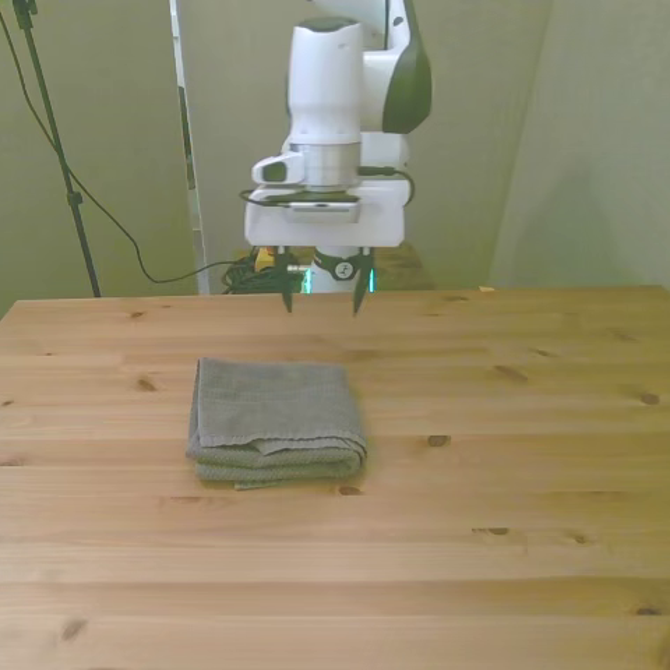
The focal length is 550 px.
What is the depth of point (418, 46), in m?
0.68
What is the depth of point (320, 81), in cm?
59.3
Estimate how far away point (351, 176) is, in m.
0.64
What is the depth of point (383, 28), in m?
0.74
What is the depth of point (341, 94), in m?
0.60
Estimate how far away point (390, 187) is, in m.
0.65
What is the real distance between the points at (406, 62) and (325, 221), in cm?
20.8
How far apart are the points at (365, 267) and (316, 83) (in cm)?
22.6
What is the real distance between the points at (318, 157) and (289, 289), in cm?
17.8
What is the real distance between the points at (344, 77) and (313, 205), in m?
0.15
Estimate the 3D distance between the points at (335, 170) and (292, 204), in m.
0.07
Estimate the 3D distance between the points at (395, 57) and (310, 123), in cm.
15.0
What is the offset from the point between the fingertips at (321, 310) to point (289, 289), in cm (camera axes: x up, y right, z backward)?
2.7, -4.4, 1.7
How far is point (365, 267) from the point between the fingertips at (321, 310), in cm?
8.5
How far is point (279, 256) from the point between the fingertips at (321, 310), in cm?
9.6
